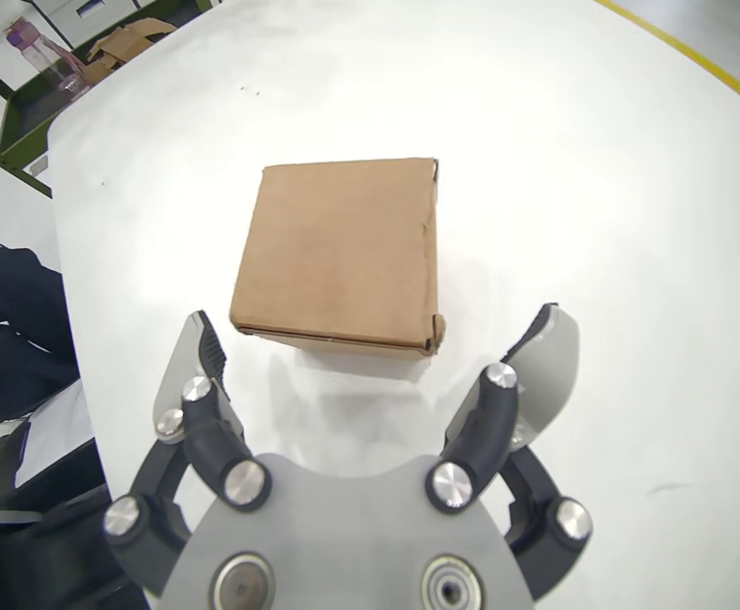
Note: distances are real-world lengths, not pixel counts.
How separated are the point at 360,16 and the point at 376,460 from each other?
434mm

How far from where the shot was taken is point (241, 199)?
9.39 inches

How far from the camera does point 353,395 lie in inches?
6.94

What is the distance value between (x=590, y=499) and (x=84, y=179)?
52.0cm

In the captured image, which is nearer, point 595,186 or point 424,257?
point 424,257

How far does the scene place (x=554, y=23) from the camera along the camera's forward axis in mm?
240

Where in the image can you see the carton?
(337, 254)

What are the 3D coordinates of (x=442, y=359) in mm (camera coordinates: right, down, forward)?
(52, 41, 173)

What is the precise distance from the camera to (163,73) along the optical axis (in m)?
0.321

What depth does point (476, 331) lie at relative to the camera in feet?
0.572

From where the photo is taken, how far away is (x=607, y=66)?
21.5cm

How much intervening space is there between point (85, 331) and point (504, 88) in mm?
423

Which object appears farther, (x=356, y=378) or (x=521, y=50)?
(x=521, y=50)

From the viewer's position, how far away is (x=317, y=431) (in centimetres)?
17.3

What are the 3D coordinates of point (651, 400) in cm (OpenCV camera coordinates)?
(17.1, 6.2, 14.4)

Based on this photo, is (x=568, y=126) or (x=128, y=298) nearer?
(x=568, y=126)

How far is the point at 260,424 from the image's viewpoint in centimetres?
18.1

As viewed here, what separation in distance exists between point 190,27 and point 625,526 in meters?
0.661
